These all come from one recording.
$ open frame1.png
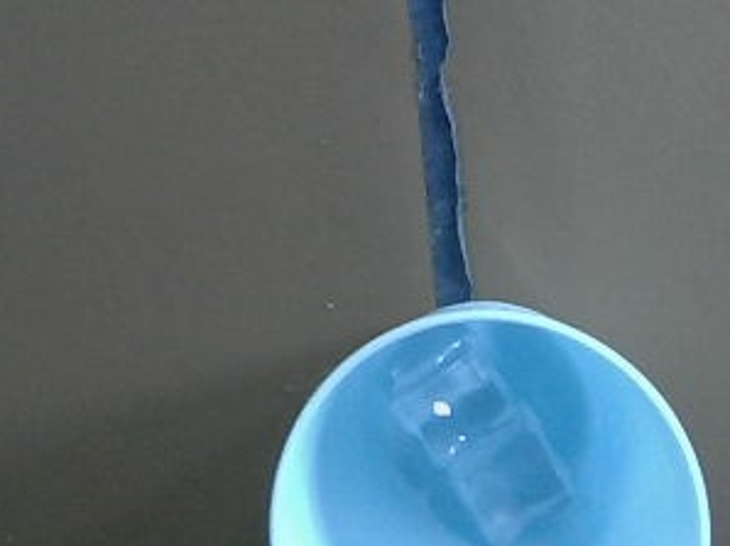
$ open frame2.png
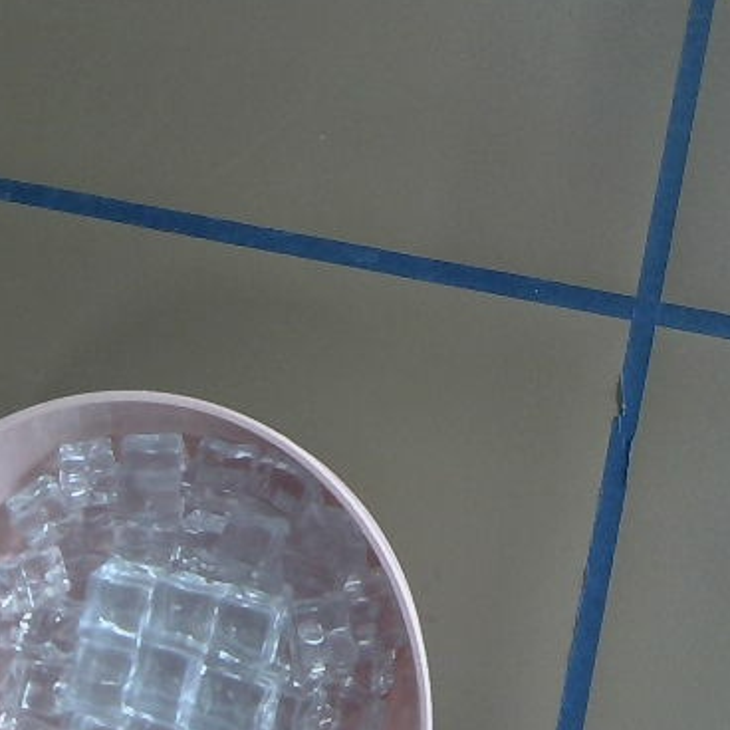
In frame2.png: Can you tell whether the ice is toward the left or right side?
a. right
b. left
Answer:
b
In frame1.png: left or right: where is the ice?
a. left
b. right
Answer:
b
